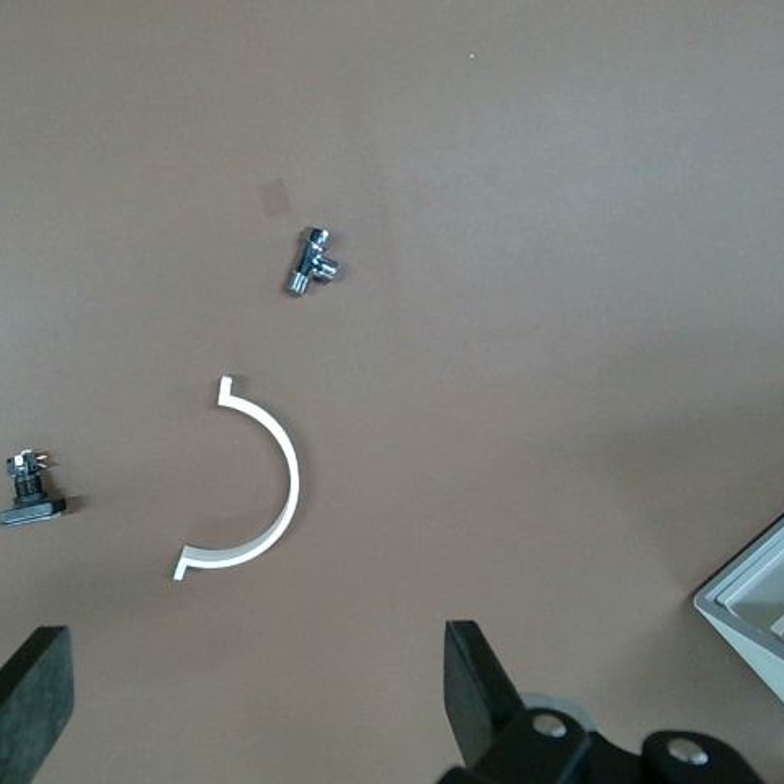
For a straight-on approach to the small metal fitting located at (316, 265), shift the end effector 2.3 cm right and 14.5 cm up.
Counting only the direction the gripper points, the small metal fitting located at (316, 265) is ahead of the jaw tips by 41.0 cm.
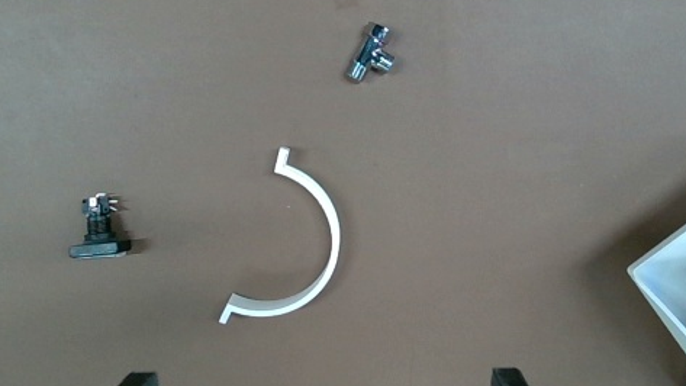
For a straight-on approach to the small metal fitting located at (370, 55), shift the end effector 1.6 cm right and 14.0 cm up.
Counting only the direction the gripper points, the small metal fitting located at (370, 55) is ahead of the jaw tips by 40.3 cm.
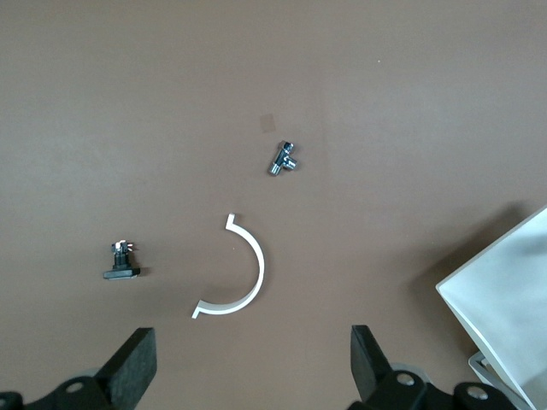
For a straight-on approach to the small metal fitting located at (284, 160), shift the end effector 2.3 cm right and 10.9 cm up.
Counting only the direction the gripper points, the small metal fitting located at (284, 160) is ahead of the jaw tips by 40.2 cm.
